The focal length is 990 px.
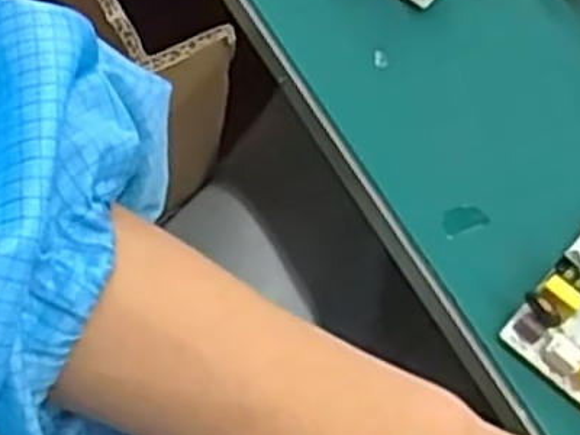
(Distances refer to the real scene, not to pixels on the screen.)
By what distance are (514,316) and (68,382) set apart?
148 mm

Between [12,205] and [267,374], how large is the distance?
86 millimetres

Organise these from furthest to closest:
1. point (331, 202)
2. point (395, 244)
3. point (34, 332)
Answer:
point (331, 202) → point (395, 244) → point (34, 332)

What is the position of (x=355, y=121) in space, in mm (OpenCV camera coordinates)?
(24, -35, 367)

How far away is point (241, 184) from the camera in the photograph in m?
0.473

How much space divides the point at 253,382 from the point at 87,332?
0.048 meters

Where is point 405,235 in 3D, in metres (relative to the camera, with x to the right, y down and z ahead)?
(0.039, 0.006, 0.346)

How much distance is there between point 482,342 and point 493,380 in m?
0.013

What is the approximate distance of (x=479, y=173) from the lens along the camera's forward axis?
36.0 centimetres

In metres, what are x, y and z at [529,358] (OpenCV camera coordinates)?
(0.077, 0.046, 0.329)

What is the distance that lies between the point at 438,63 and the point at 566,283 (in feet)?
0.327

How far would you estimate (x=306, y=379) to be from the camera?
283mm

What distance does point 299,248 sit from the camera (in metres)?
0.441

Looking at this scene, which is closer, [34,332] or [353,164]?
[34,332]

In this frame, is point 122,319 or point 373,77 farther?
point 373,77

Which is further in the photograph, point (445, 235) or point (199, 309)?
point (445, 235)

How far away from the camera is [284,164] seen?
0.467m

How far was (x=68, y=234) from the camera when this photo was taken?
0.891ft

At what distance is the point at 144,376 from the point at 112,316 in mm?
19

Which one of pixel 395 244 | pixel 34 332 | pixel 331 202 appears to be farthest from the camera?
pixel 331 202

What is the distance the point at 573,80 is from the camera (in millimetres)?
378

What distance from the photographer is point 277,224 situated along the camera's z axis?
451mm

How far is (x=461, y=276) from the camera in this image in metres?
0.341
